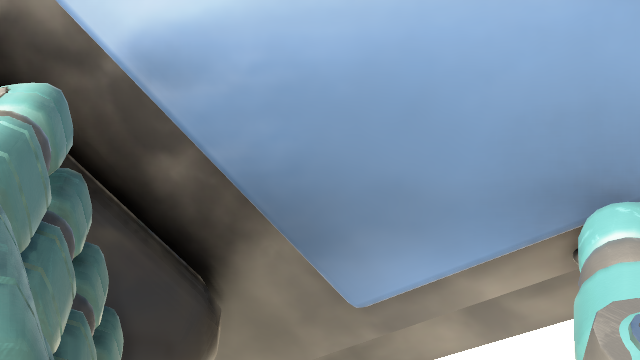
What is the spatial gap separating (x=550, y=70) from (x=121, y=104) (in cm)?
18.1

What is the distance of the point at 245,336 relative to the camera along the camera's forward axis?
0.320 m

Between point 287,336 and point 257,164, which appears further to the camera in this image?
point 287,336

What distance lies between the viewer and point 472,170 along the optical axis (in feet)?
0.620

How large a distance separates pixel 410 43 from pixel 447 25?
1.3cm

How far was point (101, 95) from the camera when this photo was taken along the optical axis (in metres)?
0.236

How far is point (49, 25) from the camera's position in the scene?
0.221 meters

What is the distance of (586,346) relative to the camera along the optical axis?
0.368 ft

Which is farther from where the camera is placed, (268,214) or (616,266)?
(268,214)

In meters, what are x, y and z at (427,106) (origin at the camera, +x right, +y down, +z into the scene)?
(0.037, -0.026, 0.178)

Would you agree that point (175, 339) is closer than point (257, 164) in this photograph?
No

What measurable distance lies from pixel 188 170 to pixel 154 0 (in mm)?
94

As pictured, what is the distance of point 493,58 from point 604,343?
9.3 cm

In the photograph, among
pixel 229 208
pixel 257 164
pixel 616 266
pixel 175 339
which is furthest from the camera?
pixel 229 208

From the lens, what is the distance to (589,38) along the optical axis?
6.08 inches

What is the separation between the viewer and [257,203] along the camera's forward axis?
221 millimetres

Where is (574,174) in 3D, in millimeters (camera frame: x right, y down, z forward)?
(90, -2, 181)

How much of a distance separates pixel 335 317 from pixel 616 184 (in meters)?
0.166

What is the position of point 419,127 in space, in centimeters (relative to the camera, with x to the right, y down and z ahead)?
(3.6, -1.9, 18.4)

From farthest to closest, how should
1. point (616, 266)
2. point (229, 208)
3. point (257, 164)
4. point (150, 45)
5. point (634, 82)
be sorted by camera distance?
point (229, 208)
point (257, 164)
point (150, 45)
point (634, 82)
point (616, 266)

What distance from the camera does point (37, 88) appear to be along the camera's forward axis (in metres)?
0.147

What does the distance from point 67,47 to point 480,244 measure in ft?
0.644

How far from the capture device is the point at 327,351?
1.021 ft
